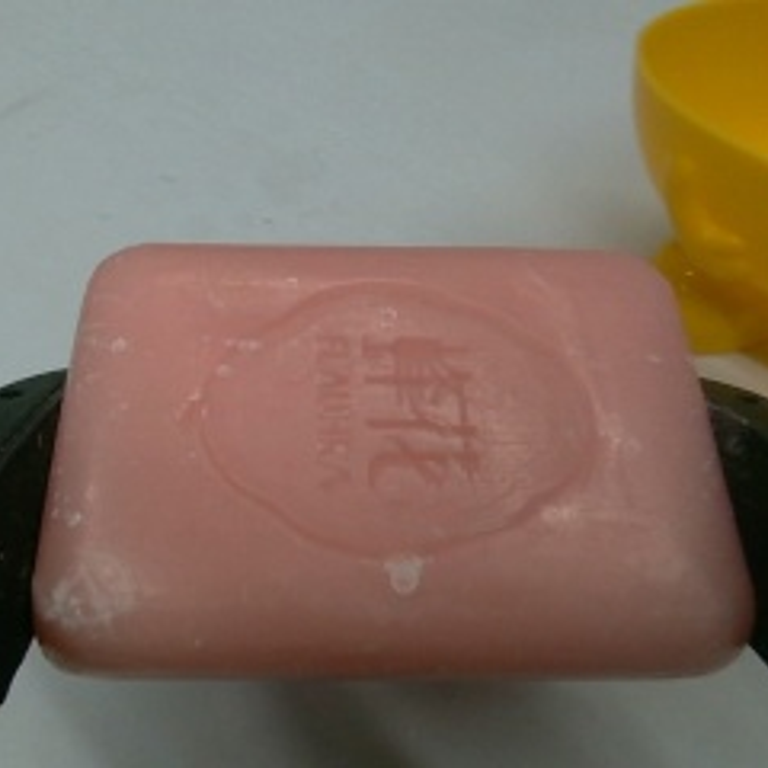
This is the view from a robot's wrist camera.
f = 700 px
the pink soap bar grip opening (m)	0.05
the pink soap bar z distance from camera (m)	0.07
the pink soap bar length (m)	0.07
